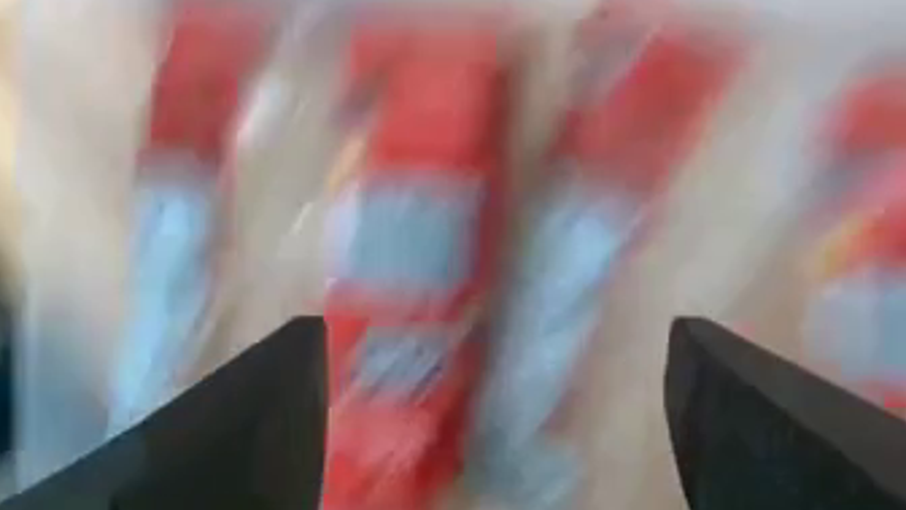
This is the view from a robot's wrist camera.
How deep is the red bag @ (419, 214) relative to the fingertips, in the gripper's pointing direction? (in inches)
5 in
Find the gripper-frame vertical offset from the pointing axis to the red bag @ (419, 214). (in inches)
down: 1 in
